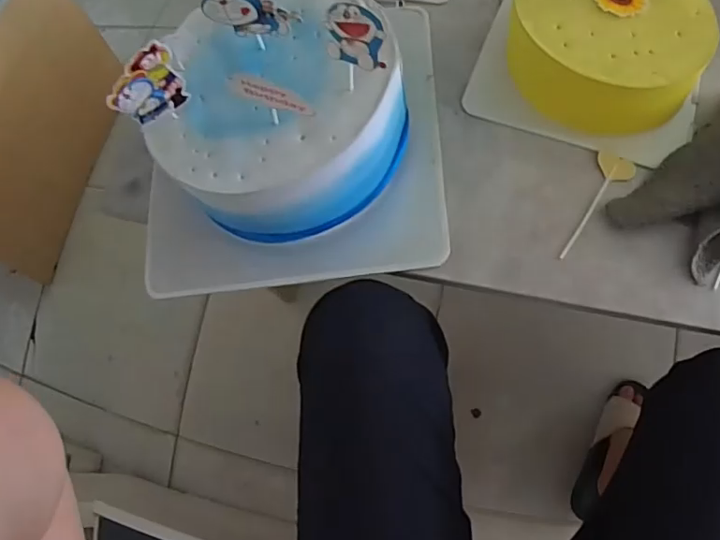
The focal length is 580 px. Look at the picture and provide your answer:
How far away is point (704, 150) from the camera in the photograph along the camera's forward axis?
1.359 ft

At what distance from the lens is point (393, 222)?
46.8 cm

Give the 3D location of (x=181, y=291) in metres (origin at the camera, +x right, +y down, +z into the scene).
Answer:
(-0.156, 0.018, 0.481)

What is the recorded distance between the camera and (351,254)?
46.6 centimetres

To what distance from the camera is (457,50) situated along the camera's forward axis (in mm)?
508

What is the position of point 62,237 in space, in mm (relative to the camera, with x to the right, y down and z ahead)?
(-633, -63, 1086)

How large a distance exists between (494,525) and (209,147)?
702 millimetres

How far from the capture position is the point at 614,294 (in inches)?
16.67

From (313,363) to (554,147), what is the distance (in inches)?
10.63

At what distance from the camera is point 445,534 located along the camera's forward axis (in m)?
0.428

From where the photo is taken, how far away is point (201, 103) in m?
0.413

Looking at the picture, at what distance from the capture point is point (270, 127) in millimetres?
394

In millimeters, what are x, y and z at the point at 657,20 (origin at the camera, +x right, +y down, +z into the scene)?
(234, -213, 400)

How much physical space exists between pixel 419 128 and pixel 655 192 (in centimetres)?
21.0

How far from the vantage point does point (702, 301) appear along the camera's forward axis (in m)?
0.410

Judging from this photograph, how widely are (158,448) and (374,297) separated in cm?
67.5
